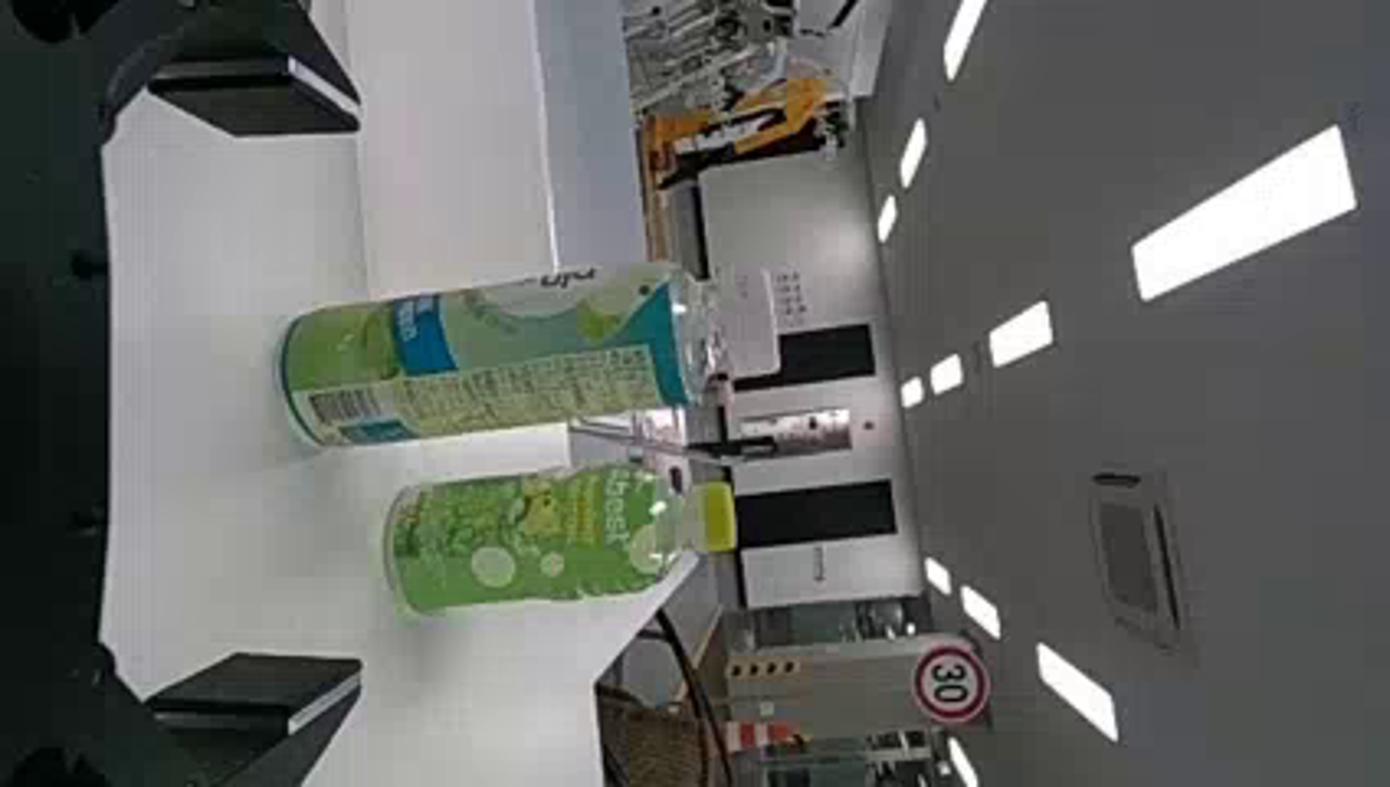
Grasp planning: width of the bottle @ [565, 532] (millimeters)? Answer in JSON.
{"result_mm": 52}
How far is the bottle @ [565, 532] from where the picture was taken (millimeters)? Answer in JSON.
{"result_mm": 289}
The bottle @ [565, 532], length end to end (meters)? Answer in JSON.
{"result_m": 0.151}
